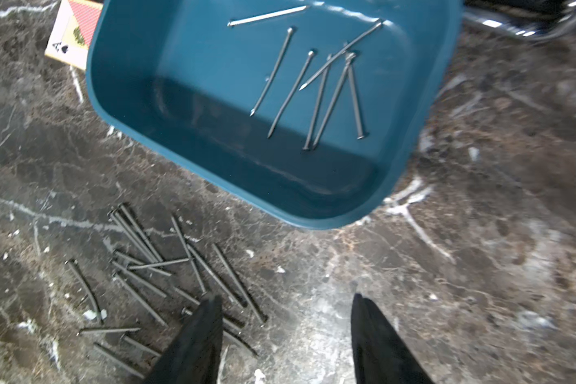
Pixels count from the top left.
how far left right up down to get on the teal storage box located at (x=116, y=27)
I need it in meters. Digits only. Positive means right and up. Answer: [-0.142, +0.072]
Along the gripper's forward direction, how far do the fingertips have left to the teal storage box located at (x=116, y=27)? I need it in meters. Digits only. Answer: 0.184
